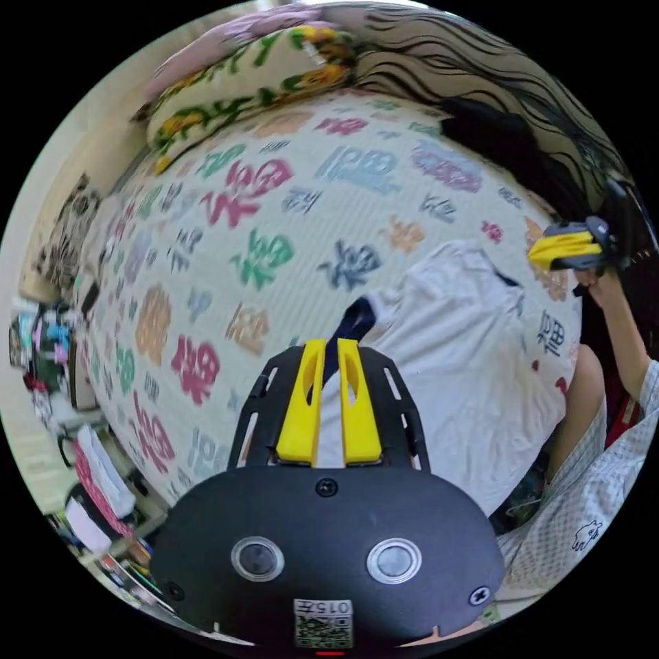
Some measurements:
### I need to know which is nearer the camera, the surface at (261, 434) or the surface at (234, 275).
surface at (261, 434)

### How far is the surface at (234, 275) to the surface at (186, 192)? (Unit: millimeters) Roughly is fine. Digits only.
355

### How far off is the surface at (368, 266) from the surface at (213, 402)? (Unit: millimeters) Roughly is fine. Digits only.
336

